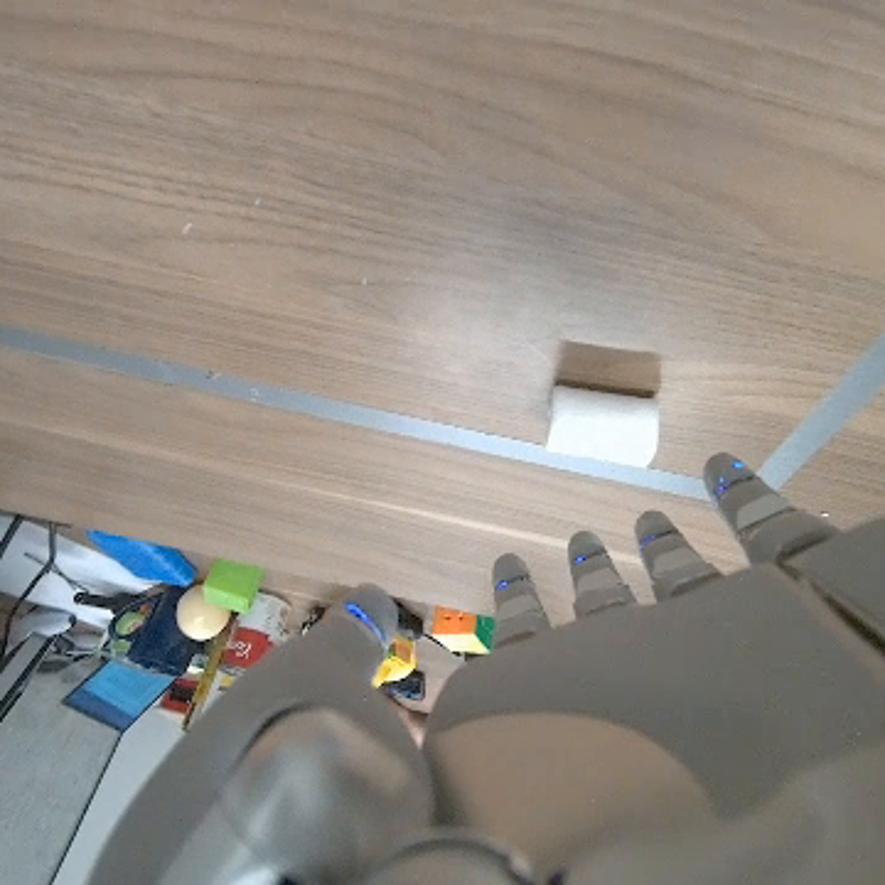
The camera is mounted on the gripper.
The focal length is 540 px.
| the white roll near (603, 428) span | 5.3 cm |
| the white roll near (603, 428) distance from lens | 27.2 cm |
